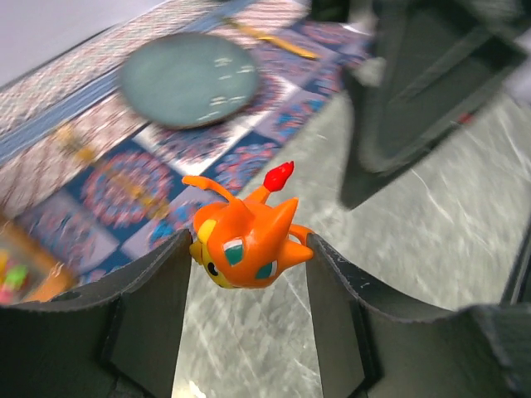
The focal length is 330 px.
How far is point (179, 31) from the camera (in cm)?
57.6
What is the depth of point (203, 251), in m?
0.137
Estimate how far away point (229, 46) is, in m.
0.525
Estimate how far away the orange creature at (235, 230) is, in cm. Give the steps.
True size ~ 4.2 cm
Endpoints: (196, 236), (292, 222)
Size in the image = sqrt((292 - 196)**2 + (236 - 222)**2) = 97 px
Distance from the camera = focal length * true size / size in the image = 330 * 4.2 / 97 = 14.3 cm
